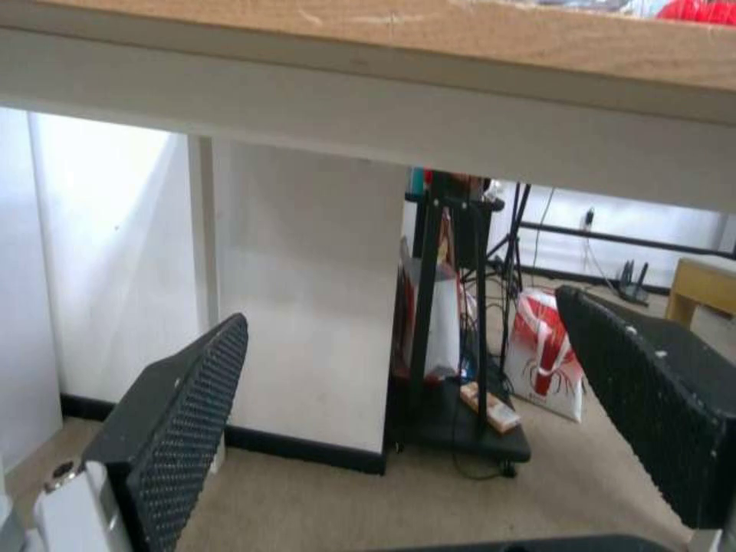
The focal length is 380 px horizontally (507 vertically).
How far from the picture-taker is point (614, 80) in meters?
0.18

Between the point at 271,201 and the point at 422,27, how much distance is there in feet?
2.40

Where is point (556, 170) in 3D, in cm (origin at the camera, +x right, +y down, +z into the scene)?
(13.3, -5.9, 25.9)

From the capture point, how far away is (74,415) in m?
1.05

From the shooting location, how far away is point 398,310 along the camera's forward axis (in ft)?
3.96

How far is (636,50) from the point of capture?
17.8 centimetres

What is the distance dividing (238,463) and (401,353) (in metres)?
0.55

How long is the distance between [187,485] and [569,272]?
10.504 ft

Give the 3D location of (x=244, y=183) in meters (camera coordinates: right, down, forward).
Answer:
(-0.285, -0.174, 0.869)

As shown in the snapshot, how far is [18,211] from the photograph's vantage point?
83.5 centimetres

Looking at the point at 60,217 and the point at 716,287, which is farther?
the point at 716,287

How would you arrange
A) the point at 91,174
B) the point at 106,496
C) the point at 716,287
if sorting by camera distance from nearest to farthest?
the point at 106,496
the point at 91,174
the point at 716,287

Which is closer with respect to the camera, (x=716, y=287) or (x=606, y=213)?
(x=716, y=287)

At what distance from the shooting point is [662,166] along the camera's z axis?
25.4 cm

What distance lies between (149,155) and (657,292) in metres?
3.38

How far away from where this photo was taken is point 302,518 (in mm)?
875

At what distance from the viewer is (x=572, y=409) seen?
1314 millimetres

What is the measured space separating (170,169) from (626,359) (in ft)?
3.21

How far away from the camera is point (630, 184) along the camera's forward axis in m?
0.26

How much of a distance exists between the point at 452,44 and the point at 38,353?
115.9 cm

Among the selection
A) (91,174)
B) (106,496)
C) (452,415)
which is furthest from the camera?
(452,415)

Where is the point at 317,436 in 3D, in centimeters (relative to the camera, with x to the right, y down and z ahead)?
(-13.1, 31.0, 100.7)

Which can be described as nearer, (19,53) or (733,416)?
(733,416)
